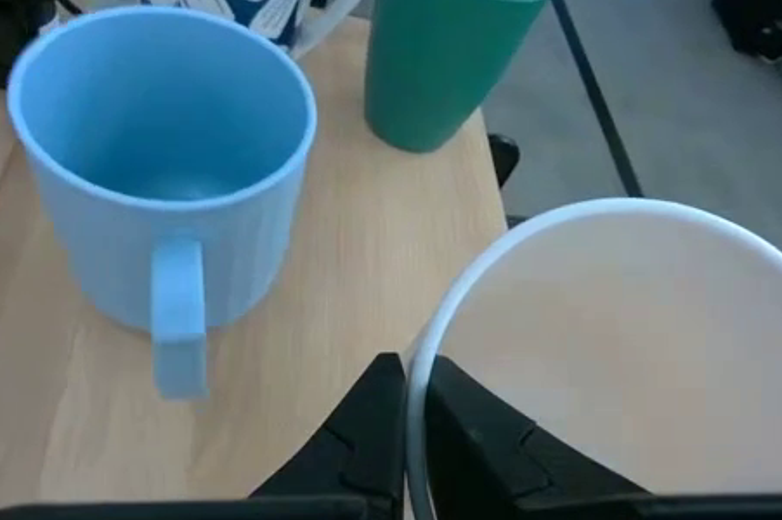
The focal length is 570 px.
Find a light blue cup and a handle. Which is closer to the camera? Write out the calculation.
Light blue cup: at (162, 103), depth ≈ 20.4 cm
Handle: at (177, 321), depth ≈ 14.3 cm
Comparison: 14.3 < 20.4
Closer to the camera: handle
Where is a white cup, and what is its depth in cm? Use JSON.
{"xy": [640, 325], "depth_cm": 13.9}
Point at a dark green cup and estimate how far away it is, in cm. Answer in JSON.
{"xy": [451, 16], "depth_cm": 23.5}
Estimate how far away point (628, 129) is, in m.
2.15
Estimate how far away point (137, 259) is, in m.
0.16
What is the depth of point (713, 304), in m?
0.13
